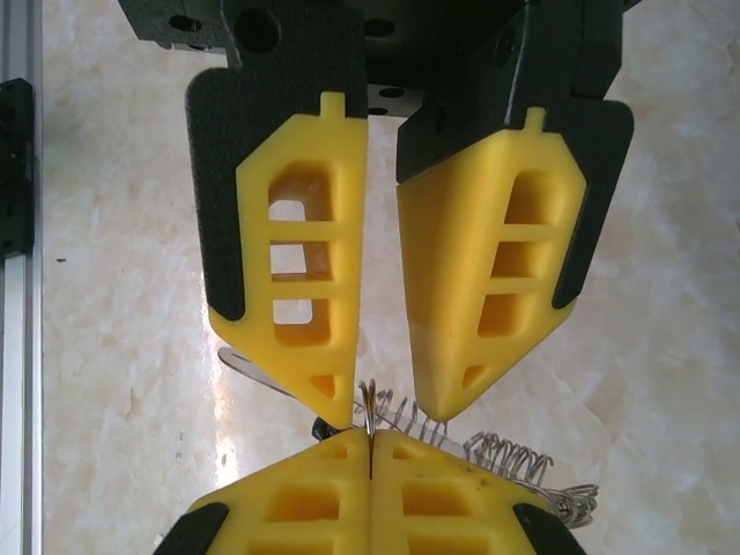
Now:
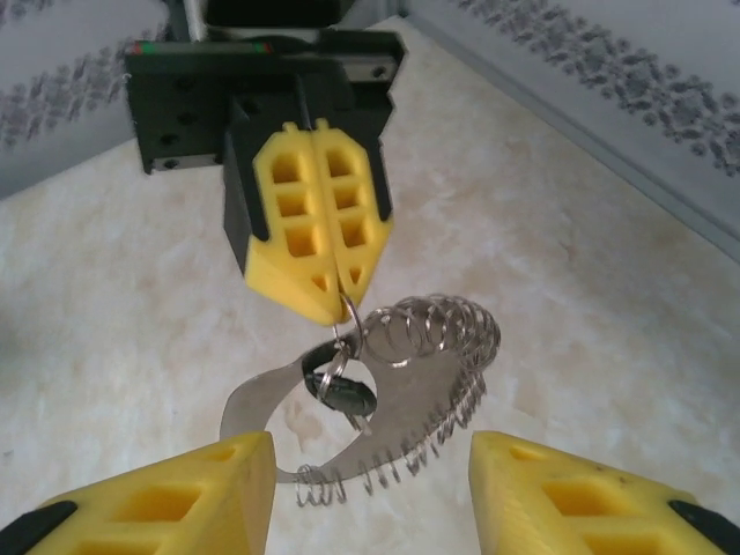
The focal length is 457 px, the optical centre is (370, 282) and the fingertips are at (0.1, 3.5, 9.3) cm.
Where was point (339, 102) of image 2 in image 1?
[583, 80]
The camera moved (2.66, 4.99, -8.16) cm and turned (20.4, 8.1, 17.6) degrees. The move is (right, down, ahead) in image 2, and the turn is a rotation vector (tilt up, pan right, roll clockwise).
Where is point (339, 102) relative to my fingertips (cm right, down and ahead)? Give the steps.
In image 1: (583, 80)
Lens distortion: small
Without the rotation = (583, 80) rotated by (-20.4, -8.1, -17.6) degrees = (455, 220)
Shift in y = 220 - 102 = 118 px
Pixels from centre = 220 - 282 = -62 px
Depth = (focal length * move down - pixels from centre * move ahead) / shift = (457 * 4.99 - (-62) * (-8.16)) / 118 = (2280.43 - 505.92) / 118 = 1774.51 / 118 = 15.0 cm
Right of the camera = (x - centre x) * depth / focal length = (339 - 370) * 15.0 / 457 = -1.0 cm
Down from the camera = (y - centre y) * depth / focal length = (102 - 282) * 15.0 / 457 = -5.9 cm
Offset = (right, down, depth) - fingertips = (-1.0, -5.9, 15.0) - (0.1, 3.5, 9.3) = (-1.1, -9.4, 5.7) cm
Between the fingers? no
